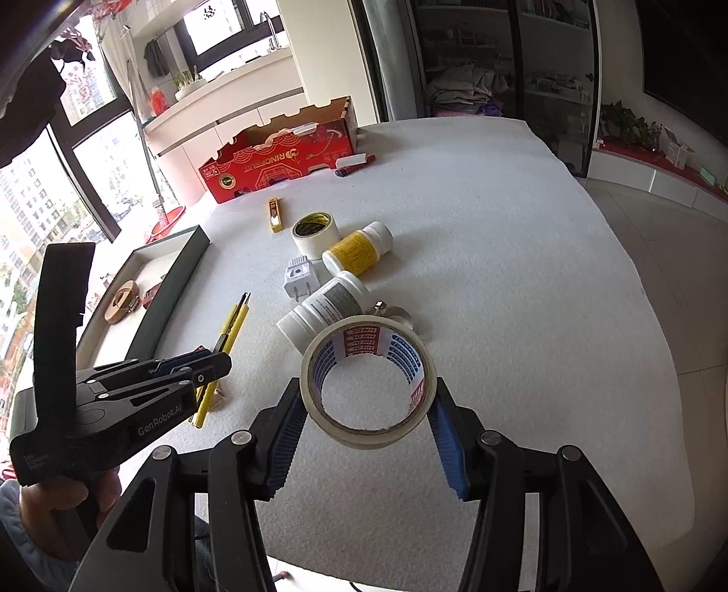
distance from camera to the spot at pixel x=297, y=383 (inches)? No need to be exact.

Close to 4 inches.

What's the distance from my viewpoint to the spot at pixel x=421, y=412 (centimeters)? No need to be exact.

It's about 9 centimeters away.

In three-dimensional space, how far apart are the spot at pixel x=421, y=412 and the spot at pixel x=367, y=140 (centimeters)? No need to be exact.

Roughly 57 centimeters.

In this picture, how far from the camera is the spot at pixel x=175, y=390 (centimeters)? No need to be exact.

The spot at pixel x=175, y=390 sits about 12 centimeters away.

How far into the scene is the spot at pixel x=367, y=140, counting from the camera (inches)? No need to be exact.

Approximately 20 inches.

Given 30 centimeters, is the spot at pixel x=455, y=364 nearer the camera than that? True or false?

true

